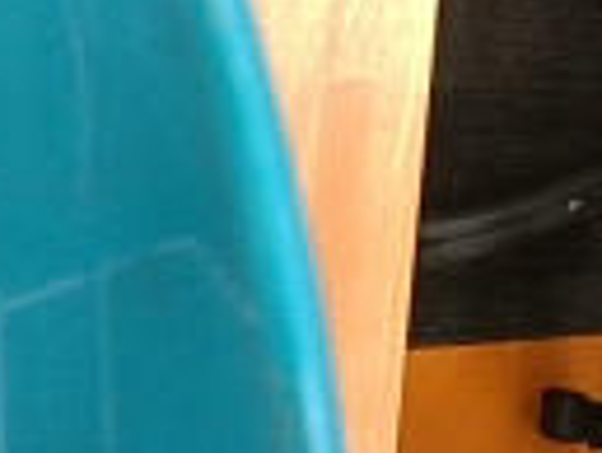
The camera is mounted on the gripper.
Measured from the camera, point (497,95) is 1.4 m away.
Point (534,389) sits 1.5 m from the camera.
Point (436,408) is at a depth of 1.5 m.
